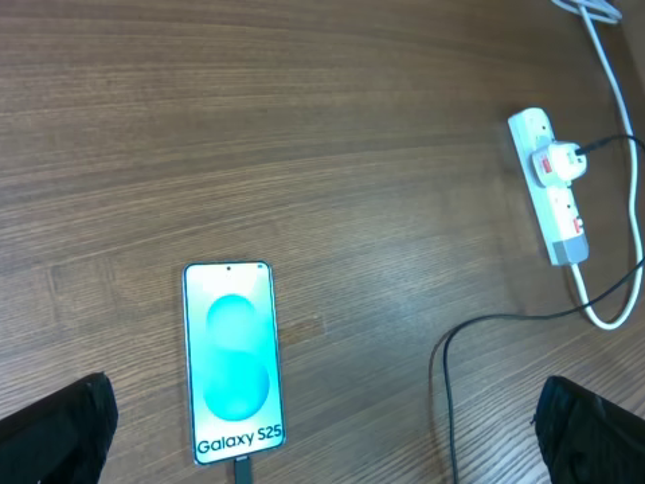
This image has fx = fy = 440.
**The surface at (484, 369) — depth?
[1] 292 mm
[2] 120 mm
[3] 188 mm
[4] 456 mm**
4

**How much deeper does the surface at (387, 340) sit in the image than the surface at (65, 148)?
[1] 91 mm
[2] 358 mm
[3] 181 mm
[4] 711 mm**
1

**Tell me which of the surface at (54, 73) and the surface at (483, 190) is more distant from the lens.
[1] the surface at (483, 190)
[2] the surface at (54, 73)**
1

**Does the gap between the lens and the surface at (105, 210) exceed 700 mm?
[1] No
[2] Yes**
1

**Could you estimate how far the surface at (554, 227) is from the camera?
[1] 287 mm
[2] 534 mm**
2

**How far is the surface at (554, 227) to the surface at (54, 73)?
[1] 839 mm
[2] 541 mm
[3] 349 mm**
2

